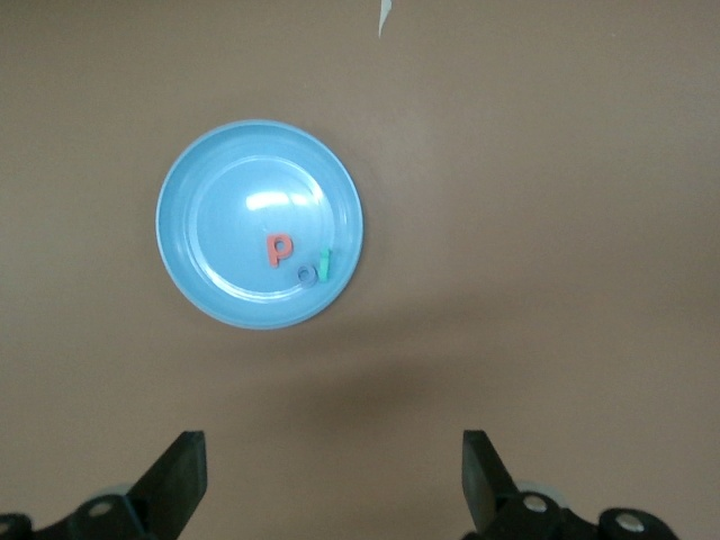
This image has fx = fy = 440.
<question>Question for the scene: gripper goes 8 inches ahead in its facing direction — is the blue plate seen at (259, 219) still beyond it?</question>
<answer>Yes</answer>
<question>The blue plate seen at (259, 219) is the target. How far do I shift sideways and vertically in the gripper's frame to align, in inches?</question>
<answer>Move 3.7 inches left and 3.7 inches up.</answer>
